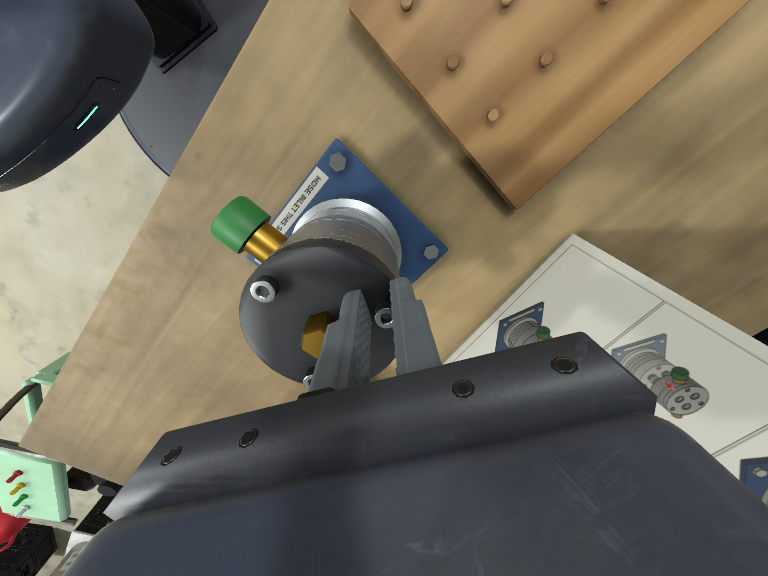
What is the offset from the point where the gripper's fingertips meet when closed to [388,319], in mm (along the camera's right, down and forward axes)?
(5, 11, 0)

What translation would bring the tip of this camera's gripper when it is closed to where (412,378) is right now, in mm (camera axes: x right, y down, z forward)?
(9, 15, -91)

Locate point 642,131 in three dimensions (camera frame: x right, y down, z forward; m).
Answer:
(0.232, -0.141, 0.248)

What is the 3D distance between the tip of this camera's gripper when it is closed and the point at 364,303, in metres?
0.011

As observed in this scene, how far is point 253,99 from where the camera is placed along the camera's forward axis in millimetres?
233

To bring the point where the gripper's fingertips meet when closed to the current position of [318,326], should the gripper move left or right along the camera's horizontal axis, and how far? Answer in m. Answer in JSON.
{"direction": "left", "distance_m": 0.033}

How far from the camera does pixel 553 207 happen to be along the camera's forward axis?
27.6 centimetres

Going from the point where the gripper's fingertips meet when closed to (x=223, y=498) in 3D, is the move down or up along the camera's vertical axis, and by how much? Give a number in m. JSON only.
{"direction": "down", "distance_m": 0.034}

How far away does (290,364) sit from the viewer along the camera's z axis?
17.8cm

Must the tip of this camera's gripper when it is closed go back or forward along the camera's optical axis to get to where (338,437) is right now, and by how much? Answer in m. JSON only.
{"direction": "back", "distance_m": 0.099}

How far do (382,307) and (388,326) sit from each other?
12 millimetres

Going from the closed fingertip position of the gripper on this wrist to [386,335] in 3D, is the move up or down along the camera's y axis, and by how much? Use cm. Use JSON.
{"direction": "down", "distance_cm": 2.3}

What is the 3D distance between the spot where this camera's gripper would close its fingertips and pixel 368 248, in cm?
3.3

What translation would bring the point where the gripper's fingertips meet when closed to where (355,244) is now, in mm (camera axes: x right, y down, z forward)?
(-14, -32, 5)

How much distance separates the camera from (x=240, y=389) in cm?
37.5

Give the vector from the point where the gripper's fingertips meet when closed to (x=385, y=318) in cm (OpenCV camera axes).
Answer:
(0.3, 1.1, 0.1)

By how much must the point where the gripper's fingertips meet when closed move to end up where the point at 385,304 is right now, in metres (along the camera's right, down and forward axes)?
(0.003, 0.003, -0.004)

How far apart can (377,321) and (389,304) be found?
0.011m

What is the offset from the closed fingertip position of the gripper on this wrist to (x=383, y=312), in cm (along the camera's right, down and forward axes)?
(0.2, 0.7, -0.7)
